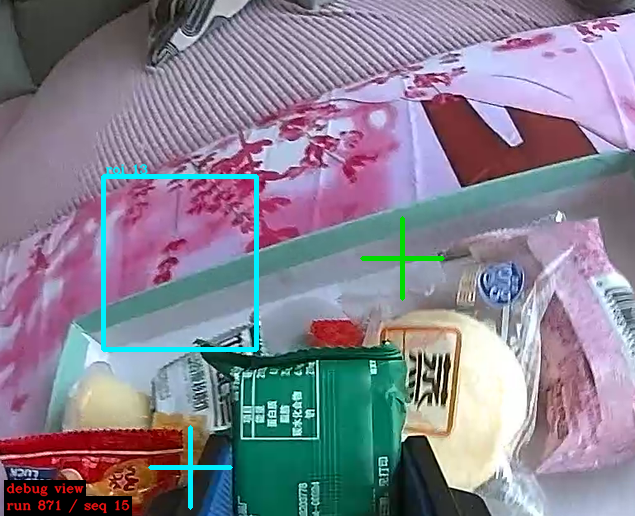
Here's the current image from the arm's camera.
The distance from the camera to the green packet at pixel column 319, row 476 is 4.1 inches.
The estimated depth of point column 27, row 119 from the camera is 23.1 inches.
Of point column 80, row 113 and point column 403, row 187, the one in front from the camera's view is point column 403, row 187.
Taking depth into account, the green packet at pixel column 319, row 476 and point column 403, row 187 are 7.1 inches apart.
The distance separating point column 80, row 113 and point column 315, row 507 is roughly 19.5 inches.
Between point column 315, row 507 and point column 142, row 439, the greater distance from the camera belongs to point column 142, row 439.
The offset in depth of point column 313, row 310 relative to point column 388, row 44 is -5.5 inches.
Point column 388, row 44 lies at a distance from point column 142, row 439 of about 13.0 inches.
